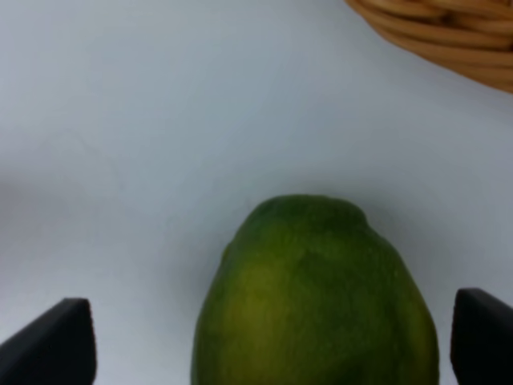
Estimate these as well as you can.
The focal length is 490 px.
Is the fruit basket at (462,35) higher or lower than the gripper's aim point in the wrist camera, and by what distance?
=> Up: 6.3 centimetres.
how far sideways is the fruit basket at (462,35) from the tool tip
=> Right: 4.7 centimetres.
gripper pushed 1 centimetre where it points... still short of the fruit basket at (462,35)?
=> Yes.
